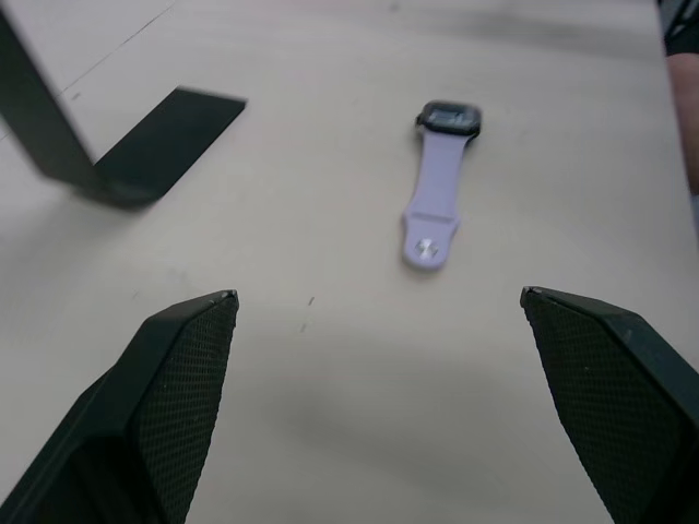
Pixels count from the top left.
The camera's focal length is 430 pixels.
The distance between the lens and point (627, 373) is 2.6 in.
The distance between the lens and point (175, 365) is 2.7 in.
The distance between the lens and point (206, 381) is 3.1 in.
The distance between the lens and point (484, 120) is 10.9 in.
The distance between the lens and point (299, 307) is 7.4 in.
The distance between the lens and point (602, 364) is 2.8 in.
